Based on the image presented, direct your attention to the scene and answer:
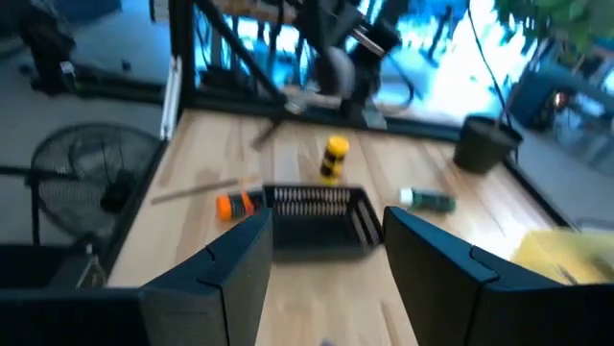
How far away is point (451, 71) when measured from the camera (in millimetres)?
3831

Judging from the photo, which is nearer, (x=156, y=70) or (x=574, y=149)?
(x=156, y=70)

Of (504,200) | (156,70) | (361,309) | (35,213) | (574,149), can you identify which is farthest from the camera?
(574,149)

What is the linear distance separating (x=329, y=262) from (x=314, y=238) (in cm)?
4.2

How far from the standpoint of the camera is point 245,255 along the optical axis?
0.236 ft

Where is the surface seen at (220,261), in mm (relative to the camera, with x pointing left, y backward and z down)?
(19, -68, 19)

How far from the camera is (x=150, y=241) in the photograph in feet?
1.280

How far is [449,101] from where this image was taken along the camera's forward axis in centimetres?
318.5

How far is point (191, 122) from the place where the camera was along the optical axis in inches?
24.18

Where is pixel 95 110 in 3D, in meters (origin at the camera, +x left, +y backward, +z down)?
(1.322, -1.952, -0.389)

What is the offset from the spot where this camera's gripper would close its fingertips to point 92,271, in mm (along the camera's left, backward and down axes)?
(218, -193, 78)

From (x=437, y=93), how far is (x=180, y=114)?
3203 millimetres

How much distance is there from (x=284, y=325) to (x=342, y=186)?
0.677 ft

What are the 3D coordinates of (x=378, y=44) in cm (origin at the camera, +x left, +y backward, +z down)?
(-9.4, -40.2, -16.4)

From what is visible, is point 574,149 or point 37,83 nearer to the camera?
point 37,83

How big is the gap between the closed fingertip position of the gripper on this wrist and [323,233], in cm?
35.3

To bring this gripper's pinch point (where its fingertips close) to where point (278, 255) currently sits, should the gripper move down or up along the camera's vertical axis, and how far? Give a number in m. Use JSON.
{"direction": "down", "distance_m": 0.081}

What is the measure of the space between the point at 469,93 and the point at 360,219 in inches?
142.14

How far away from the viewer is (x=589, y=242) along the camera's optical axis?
484 millimetres

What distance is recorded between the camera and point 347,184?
0.559 meters

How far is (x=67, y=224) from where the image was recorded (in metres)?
1.131

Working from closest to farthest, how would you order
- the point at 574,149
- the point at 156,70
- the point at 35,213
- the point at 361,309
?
the point at 361,309
the point at 35,213
the point at 156,70
the point at 574,149

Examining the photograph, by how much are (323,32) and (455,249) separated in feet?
1.006

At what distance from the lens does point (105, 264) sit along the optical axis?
0.355m

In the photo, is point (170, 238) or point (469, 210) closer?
point (170, 238)

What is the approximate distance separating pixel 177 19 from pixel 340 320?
0.535m

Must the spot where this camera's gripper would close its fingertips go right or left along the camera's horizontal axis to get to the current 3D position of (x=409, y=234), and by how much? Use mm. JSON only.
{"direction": "right", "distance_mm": 20}
